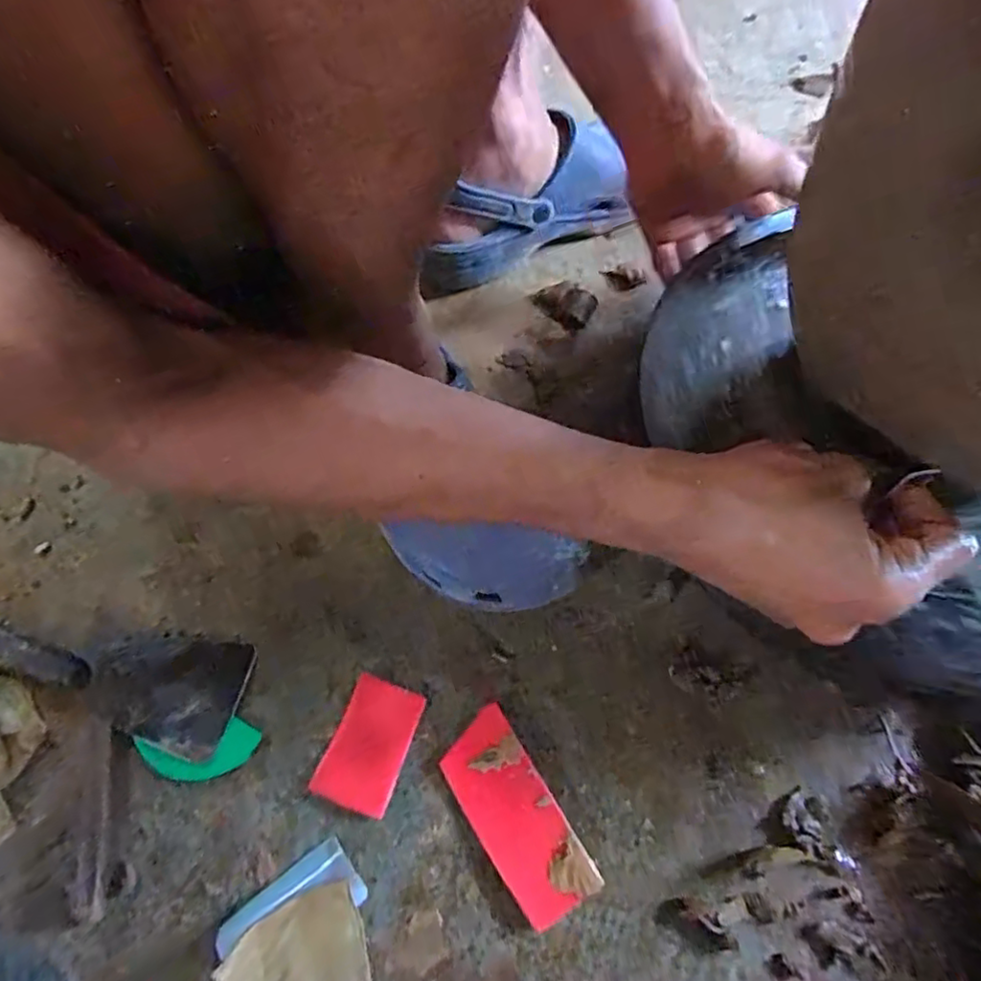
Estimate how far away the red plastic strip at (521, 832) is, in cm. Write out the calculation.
Endpoints: (463, 733), (572, 911)
Actual size ≈ 12.1 cm
Apparent size = √((572 - 463)² + (911 - 733)²) = 209 px
Focal length ≈ 640 px
Distance from the camera = focal length · actual size / apparent size = 640 · 12.1 / 209 = 37.1 cm
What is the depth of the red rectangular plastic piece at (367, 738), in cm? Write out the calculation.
Endpoints: (394, 684), (344, 809)
Actual size ≈ 8.3 cm
Apparent size = √((394 - 344)² + (809 - 684)²) = 135 px
Distance from the camera = focal length · actual size / apparent size = 640 · 8.3 / 135 = 39.3 cm
